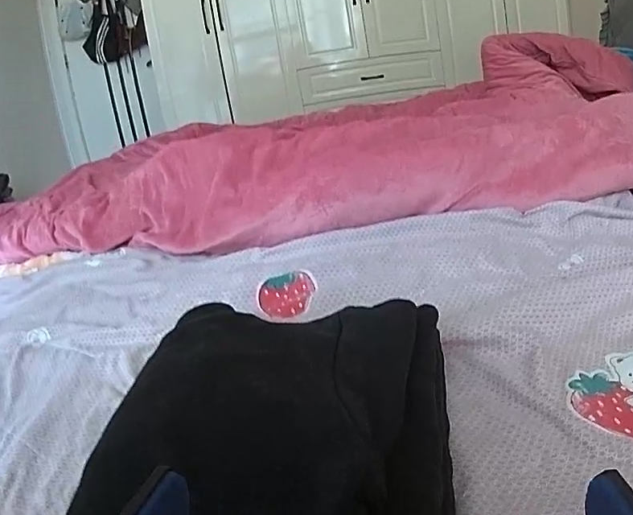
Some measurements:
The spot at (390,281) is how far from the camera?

It's roughly 46.1 centimetres from the lens.

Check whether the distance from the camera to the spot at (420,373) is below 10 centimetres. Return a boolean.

False

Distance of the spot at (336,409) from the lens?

Close to 24.2 centimetres.

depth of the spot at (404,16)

Looks like 252.8 centimetres.

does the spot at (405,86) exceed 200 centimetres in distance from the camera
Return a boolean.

True

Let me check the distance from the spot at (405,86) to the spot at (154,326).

It's about 251.8 centimetres.

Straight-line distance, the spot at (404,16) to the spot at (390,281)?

roughly 252.3 centimetres

